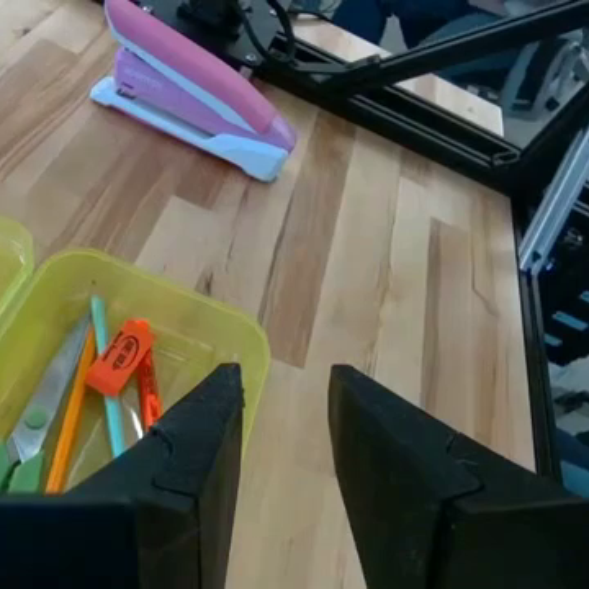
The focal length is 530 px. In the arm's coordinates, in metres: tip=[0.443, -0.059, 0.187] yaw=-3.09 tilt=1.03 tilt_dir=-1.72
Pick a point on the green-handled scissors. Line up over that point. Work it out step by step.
Green-handled scissors: at (30, 434)
Going straight down, the gripper lands at: (143, 570)
Offset right in the picture ≈ -0.066 m
Offset up in the picture ≈ 0.059 m
Picture right, in the arm's axes = (cos(yaw), sin(yaw)) = (cos(-3.09), sin(-3.09)) = (-0.999, -0.052)
Picture up, in the arm's axes = (-sin(yaw), cos(yaw)) = (0.052, -0.999)
Move = offset right · picture right + offset up · picture up = -0.066 · (-0.999, -0.052) + 0.059 · (0.052, -0.999) = (0.069, -0.056) m
Goal = tip + move = (0.443, -0.059) + (0.069, -0.056) = (0.512, -0.115) m
Distance to move = √(0.069² + (-0.056)²) = 0.089 m
Already lined up (within 0.02 m)? 0.089 ≥ 0.02, so no
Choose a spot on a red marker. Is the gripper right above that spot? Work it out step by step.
Red marker: at (149, 393)
Going straight down, the gripper lands at: (143, 570)
Offset right in the picture ≈ -0.008 m
Offset up in the picture ≈ 0.090 m
Picture right, in the arm's axes = (cos(yaw), sin(yaw)) = (cos(-3.09), sin(-3.09)) = (-0.999, -0.052)
Picture up, in the arm's axes = (-sin(yaw), cos(yaw)) = (0.052, -0.999)
Move = offset right · picture right + offset up · picture up = -0.008 · (-0.999, -0.052) + 0.090 · (0.052, -0.999) = (0.013, -0.089) m
Goal = tip + move = (0.443, -0.059) + (0.013, -0.089) = (0.456, -0.148) m
Distance to move = √(0.013² + (-0.089)²) = 0.090 m
Lined up (within 0.02 m)? 0.090 ≥ 0.02, so no
